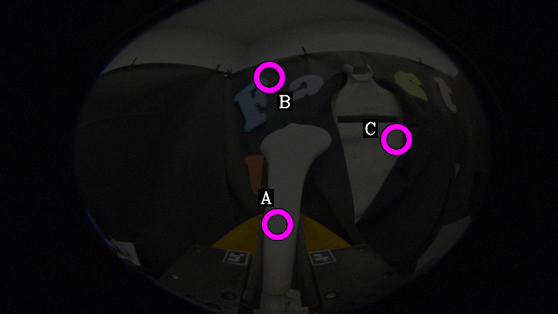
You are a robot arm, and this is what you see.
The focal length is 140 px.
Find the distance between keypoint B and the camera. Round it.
roughly 74 centimeters

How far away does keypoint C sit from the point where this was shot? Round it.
roughly 16 centimeters

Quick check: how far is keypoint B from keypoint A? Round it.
roughly 91 centimeters

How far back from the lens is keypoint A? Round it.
roughly 11 centimeters

